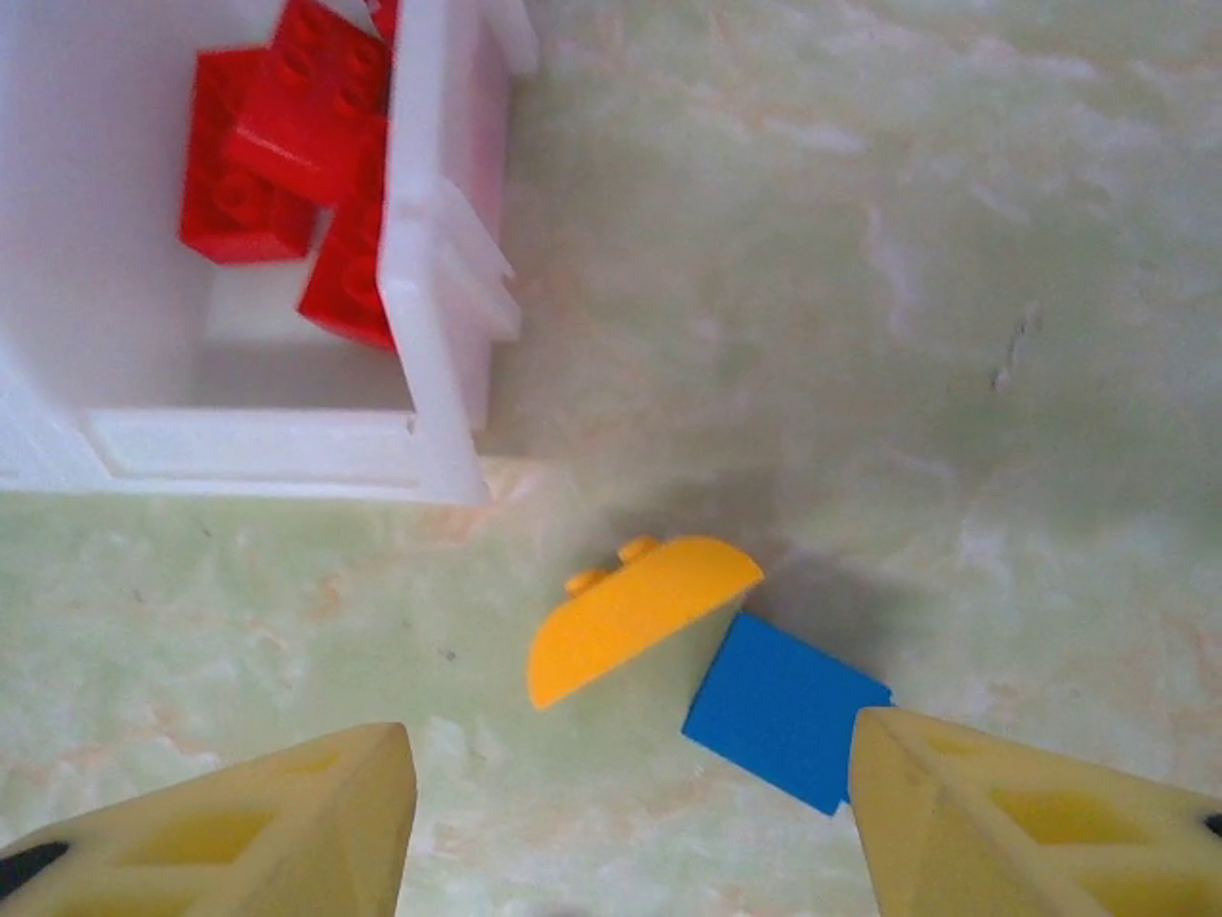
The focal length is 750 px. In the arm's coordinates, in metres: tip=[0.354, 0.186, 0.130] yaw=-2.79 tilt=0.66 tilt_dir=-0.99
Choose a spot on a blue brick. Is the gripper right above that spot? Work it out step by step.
Blue brick: pixel (783, 711)
Spot straight below the gripper: (692, 686)
Gap right in the picture ≈ 0.021 m
Gap up in the picture ≈ -0.006 m
Picture right, in the arm's axes = (cos(yaw), sin(yaw)) = (cos(-2.79), sin(-2.79)) = (-0.939, -0.344)
Picture up, in the arm's axes = (-sin(yaw), cos(yaw)) = (0.344, -0.939)
Move = gap right × picture right + gap up × picture up = 0.021 × (-0.939, -0.344) + (-0.006) × (0.344, -0.939) = (-0.022, -0.002) m
New position = tip + move = (0.354, 0.186) + (-0.022, -0.002) = (0.332, 0.184) m
Distance to move = √((-0.022)² + (-0.002)²) = 0.022 m
Lined up (within 0.02 m)? 0.022 ≥ 0.02, so no
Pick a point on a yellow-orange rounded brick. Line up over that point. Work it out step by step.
Yellow-orange rounded brick: pixel (640, 612)
Spot straight below the gripper: (692, 686)
Gap right in the picture ≈ -0.011 m
Gap up in the picture ≈ 0.018 m
Picture right, in the arm's axes = (cos(yaw), sin(yaw)) = (cos(-2.79), sin(-2.79)) = (-0.939, -0.344)
Picture up, in the arm's axes = (-sin(yaw), cos(yaw)) = (0.344, -0.939)
Move = gap right × picture right + gap up × picture up = -0.011 × (-0.939, -0.344) + 0.018 × (0.344, -0.939) = (0.017, -0.013) m
New position = tip + move = (0.354, 0.186) + (0.017, -0.013) = (0.371, 0.173) m
Distance to move = √(0.017² + (-0.013)²) = 0.021 m
Lined up to begin with (within 0.02 m)? 0.021 ≥ 0.02, so no
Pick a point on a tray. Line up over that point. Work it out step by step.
Tray: pixel (443, 287)
Spot straight below the gripper: (692, 686)
Gap right in the picture ≈ -0.047 m
Gap up in the picture ≈ 0.089 m
Picture right, in the arm's axes = (cos(yaw), sin(yaw)) = (cos(-2.79), sin(-2.79)) = (-0.939, -0.344)
Picture up, in the arm's axes = (-sin(yaw), cos(yaw)) = (0.344, -0.939)
Move = gap right × picture right + gap up × picture up = -0.047 × (-0.939, -0.344) + 0.089 × (0.344, -0.939) = (0.075, -0.067) m
New position = tip + move = (0.354, 0.186) + (0.075, -0.067) = (0.429, 0.119) m
Distance to move = √(0.075² + (-0.067)²) = 0.101 m
Lined up to begin with (within 0.02 m)? 0.101 ≥ 0.02, so no
